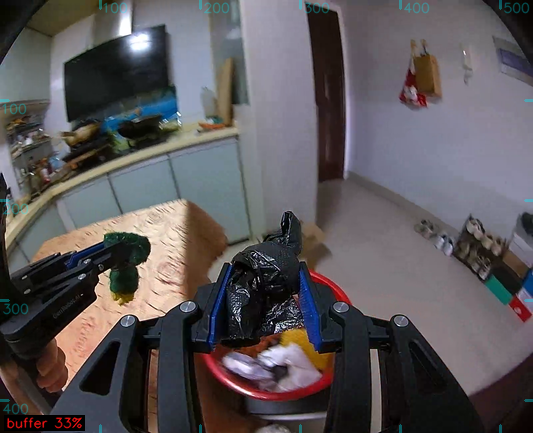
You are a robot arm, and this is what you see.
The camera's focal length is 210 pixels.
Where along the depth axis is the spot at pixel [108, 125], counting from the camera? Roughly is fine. 1078 mm
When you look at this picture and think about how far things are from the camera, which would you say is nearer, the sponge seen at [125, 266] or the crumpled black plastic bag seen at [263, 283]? the crumpled black plastic bag
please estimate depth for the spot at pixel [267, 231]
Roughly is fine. 1091 mm
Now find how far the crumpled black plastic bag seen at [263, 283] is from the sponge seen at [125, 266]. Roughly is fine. 132 mm
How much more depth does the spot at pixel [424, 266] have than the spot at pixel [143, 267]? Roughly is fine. 695 mm
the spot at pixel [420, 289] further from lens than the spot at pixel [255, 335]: yes
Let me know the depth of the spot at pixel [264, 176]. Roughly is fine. 921 mm
